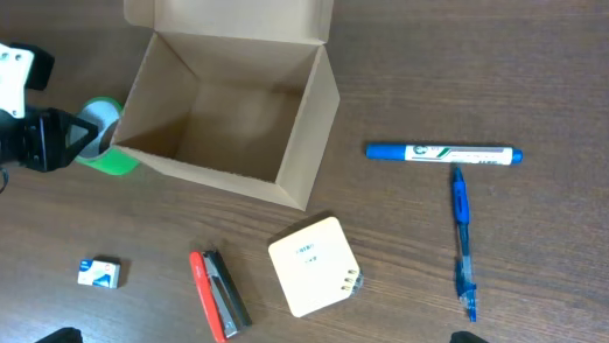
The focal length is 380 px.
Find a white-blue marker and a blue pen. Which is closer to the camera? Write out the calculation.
White-blue marker: pixel (380, 151), depth: about 38.5 cm
Blue pen: pixel (463, 270), depth: about 34.5 cm
Compare the depths: 34.5 < 38.5
Closer to the camera: blue pen
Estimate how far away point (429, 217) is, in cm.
36.9
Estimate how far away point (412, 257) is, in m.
0.37
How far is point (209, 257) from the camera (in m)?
0.42
